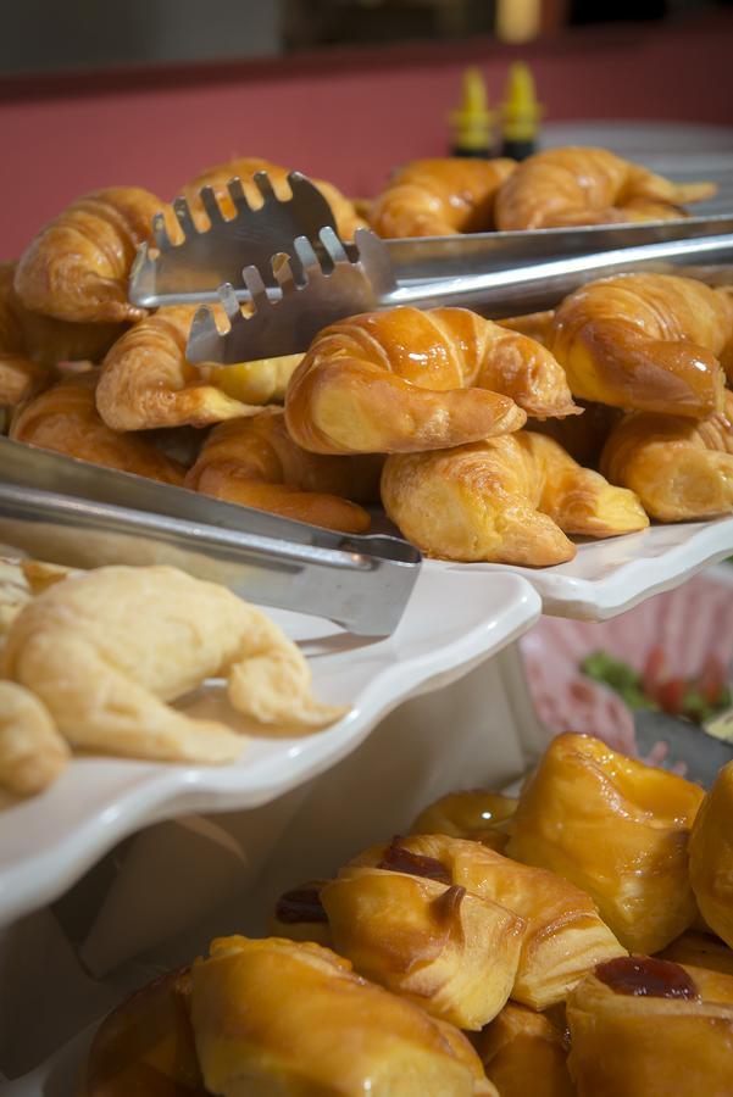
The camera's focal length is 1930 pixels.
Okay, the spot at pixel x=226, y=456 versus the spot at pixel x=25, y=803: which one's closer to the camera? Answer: The spot at pixel x=25, y=803
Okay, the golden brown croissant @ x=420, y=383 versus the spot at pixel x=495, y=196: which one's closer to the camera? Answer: The golden brown croissant @ x=420, y=383
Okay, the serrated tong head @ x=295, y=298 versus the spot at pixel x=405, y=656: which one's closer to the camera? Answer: The spot at pixel x=405, y=656
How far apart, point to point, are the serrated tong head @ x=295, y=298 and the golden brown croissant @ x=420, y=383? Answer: 7.0 centimeters
